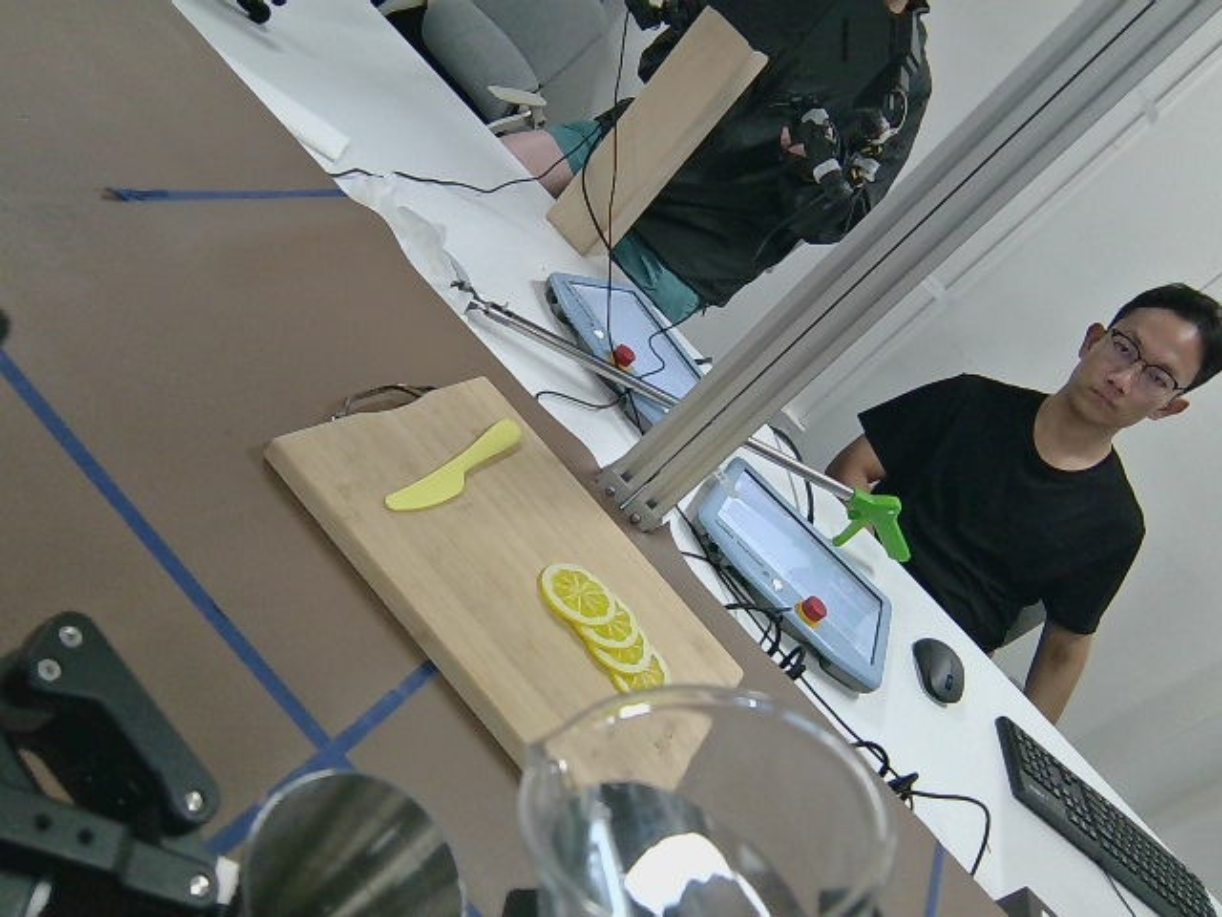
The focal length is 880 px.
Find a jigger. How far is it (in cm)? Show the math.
Position in the image: (354, 849)
Edges: (247, 843), (447, 843)
Span in pixels = 447 − 247 = 200 px
Physical span ≈ 4.4 cm
Depth = focal length × physical span / span in pixels = 880 × 4.4 / 200 = 19.4 cm
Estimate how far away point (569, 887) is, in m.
0.225
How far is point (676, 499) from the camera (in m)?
0.751
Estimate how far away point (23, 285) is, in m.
0.522
